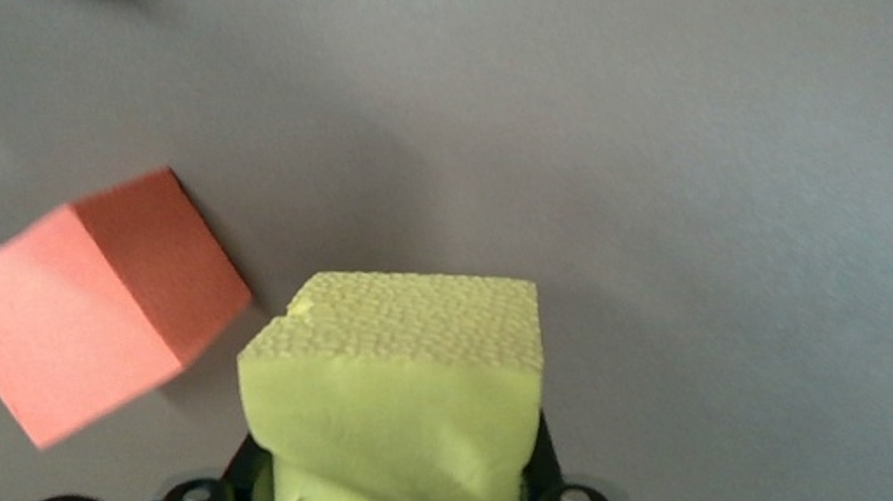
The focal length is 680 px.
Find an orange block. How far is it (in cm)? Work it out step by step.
Pixel: (105, 298)
Endpoints: (39, 222), (149, 389)
Apparent size = √((149 - 39)² + (389 - 222)²) = 200 px
Physical size ≈ 6.0 cm
Depth = focal length · physical size / apparent size = 680 · 6.0 / 200 = 20.4 cm
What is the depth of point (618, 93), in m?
0.229
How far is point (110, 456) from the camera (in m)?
0.288
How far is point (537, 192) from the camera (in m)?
0.241
